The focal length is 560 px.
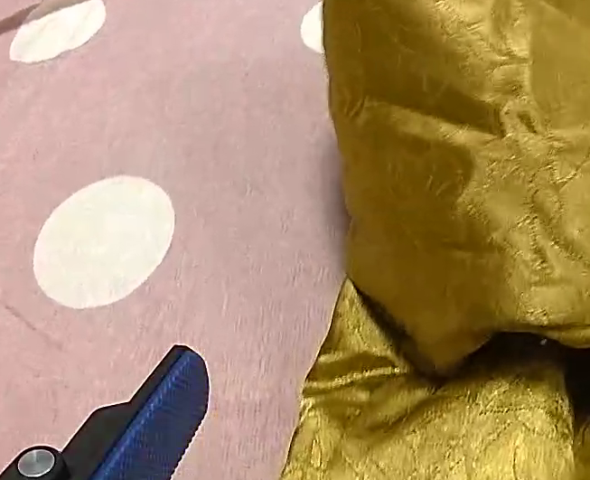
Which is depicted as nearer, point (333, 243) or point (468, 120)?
point (468, 120)

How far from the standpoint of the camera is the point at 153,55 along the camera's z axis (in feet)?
1.052

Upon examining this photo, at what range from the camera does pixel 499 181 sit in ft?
0.475

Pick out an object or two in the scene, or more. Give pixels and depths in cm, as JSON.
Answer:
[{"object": "gold jacket", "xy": [585, 159], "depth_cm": 14.4}]

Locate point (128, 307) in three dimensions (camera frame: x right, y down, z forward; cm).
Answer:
(-7.1, 2.9, 22.7)

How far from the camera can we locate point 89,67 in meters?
0.318

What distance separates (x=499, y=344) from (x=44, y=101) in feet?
0.917

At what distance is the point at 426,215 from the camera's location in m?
0.162

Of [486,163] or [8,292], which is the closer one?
[486,163]

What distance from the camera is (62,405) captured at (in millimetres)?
202

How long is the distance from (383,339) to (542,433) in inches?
2.58

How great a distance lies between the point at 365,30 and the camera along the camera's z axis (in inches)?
6.61

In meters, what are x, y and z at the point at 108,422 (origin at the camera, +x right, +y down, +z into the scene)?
(-0.034, 0.032, 0.091)

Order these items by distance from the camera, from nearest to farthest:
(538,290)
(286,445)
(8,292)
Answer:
(538,290) → (286,445) → (8,292)

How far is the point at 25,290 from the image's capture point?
230 millimetres

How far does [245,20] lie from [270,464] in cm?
26.4

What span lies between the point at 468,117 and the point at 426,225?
35 mm

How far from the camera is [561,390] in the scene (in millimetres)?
153
